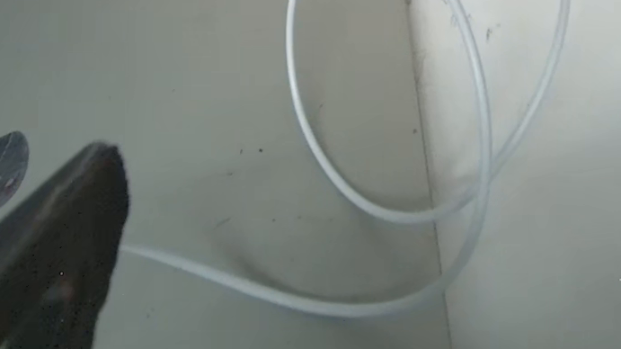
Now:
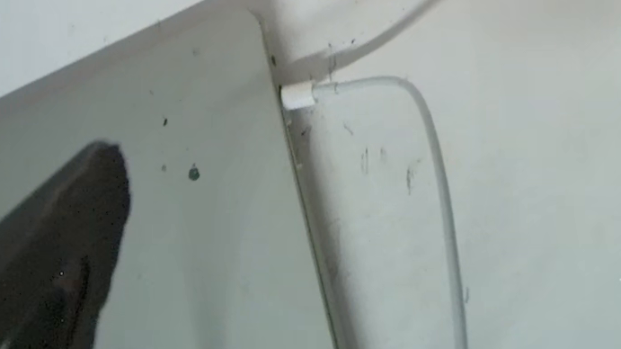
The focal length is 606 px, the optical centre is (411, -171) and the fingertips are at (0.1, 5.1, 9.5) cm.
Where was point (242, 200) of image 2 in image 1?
[357, 7]
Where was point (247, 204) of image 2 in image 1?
[361, 11]
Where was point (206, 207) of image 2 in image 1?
[328, 6]
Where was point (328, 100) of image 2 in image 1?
out of view
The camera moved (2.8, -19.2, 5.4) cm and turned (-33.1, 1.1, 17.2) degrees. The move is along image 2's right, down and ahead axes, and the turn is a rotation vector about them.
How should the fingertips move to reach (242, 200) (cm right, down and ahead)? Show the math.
Same point in image 1: (357, 7)
Lens distortion: small
Without the rotation = (357, 7) rotated by (33.1, -1.1, -17.2) degrees = (347, -338)
Disparity in y = -338 - 200 = -538 px
Pixels from centre = -338 - (-171) = -167 px
Depth = (focal length · move down - pixels from centre · move ahead) / disparity = (606 · (-19.2) - (-167) · 5.4) / (-538) = (-11635.2 - (-901.8)) / (-538) = -10733.4 / (-538) = 20.0 cm
Right of the camera ≈ -5.6 cm
Down from the camera ≈ 11.5 cm
From the fingertips = (right, down, depth) - fingertips = (-5.6, 11.5, 20.0) - (0.1, 5.1, 9.5) = (-5.7, 6.4, 10.5) cm
Between the fingers? no
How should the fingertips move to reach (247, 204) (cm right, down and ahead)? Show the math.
Same point in image 1: (361, 11)
Lens distortion: small
Without the rotation = (361, 11) rotated by (33.1, -1.1, -17.2) degrees = (352, -335)
Disparity in y = -335 - 204 = -539 px
Pixels from centre = -335 - (-171) = -164 px
Depth = (focal length · move down - pixels from centre · move ahead) / disparity = (606 · (-19.2) - (-164) · 5.4) / (-539) = (-11635.2 - (-885.6)) / (-539) = -10749.6 / (-539) = 19.9 cm
Right of the camera ≈ -5.4 cm
Down from the camera ≈ 11.5 cm
From the fingertips = (right, down, depth) - fingertips = (-5.4, 11.5, 19.9) - (0.1, 5.1, 9.5) = (-5.5, 6.4, 10.4) cm
Between the fingers? no
